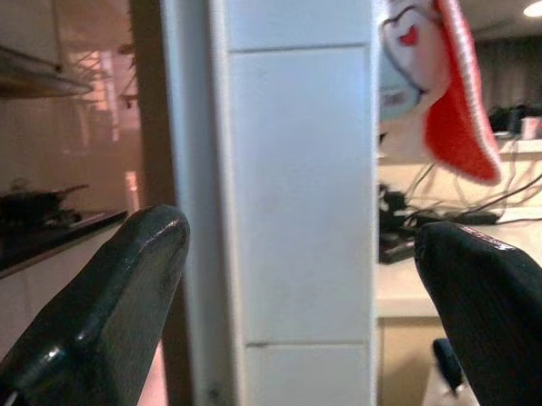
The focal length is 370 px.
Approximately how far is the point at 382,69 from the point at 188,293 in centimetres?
28.4

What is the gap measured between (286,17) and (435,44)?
17.0 centimetres

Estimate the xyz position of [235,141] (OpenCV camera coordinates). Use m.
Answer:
(-0.031, -0.053, 0.318)

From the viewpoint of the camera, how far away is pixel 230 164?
1.040 feet

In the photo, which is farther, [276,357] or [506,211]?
[506,211]

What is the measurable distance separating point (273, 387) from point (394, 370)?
0.330 meters

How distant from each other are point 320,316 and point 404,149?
0.209 metres

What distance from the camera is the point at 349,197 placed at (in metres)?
0.328

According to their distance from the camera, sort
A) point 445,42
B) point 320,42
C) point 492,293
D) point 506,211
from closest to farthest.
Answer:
point 492,293 → point 320,42 → point 445,42 → point 506,211

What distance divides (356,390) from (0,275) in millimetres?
944

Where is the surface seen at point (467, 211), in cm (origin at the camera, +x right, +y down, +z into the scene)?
(52.5, 2.2, 98.1)

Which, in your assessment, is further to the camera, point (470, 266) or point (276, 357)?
point (276, 357)

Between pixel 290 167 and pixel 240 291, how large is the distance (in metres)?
0.123

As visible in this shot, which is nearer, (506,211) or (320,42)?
(320,42)

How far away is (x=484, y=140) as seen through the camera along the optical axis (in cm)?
43.3

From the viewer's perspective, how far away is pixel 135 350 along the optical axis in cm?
7.0

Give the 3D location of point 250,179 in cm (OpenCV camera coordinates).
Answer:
(-1.8, -2.0, 32.4)

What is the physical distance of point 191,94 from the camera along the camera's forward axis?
0.305 m

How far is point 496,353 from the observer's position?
0.229 feet

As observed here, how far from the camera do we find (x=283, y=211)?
33.0 cm

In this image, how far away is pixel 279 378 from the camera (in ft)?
1.177

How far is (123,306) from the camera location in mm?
64

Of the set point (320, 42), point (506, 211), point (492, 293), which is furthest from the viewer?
point (506, 211)
